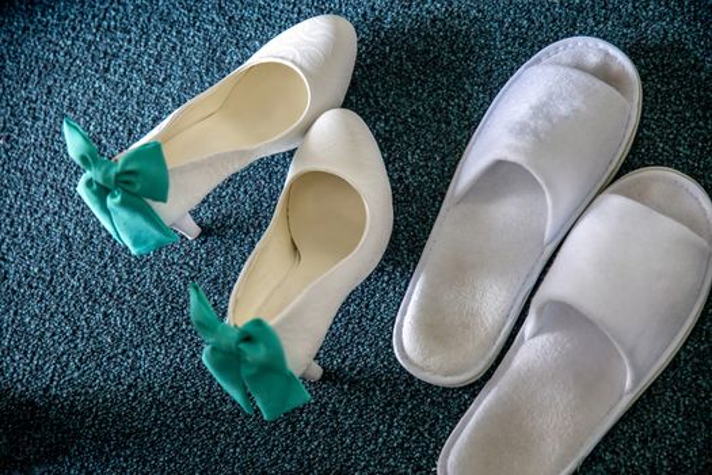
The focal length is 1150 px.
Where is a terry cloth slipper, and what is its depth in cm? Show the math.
Location: (516, 204)
Endpoints: (418, 375), (608, 44)
Apparent span = √((608 − 418)² + (375 − 44)²) = 382 px
Actual span ≈ 28.1 cm
Distance = focal length × actual span / apparent span = 1150 × 28.1 / 382 = 84.6 cm
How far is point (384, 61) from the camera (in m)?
0.914
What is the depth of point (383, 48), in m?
0.914
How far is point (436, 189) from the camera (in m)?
0.894
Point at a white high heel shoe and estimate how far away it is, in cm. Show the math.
Location: (300, 266)
Endpoints: (240, 402), (365, 125)
Apparent span = √((365 − 240)² + (402 − 125)²) = 304 px
Actual span ≈ 22.1 cm
Distance = focal length × actual span / apparent span = 1150 × 22.1 / 304 = 83.6 cm
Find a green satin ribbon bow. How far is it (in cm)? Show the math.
Location: (124, 190)
Endpoints: (67, 118), (164, 244)
Apparent span = √((164 − 67)² + (244 − 118)²) = 159 px
Actual span ≈ 11.0 cm
Distance = focal length × actual span / apparent span = 1150 × 11.0 / 159 = 79.6 cm
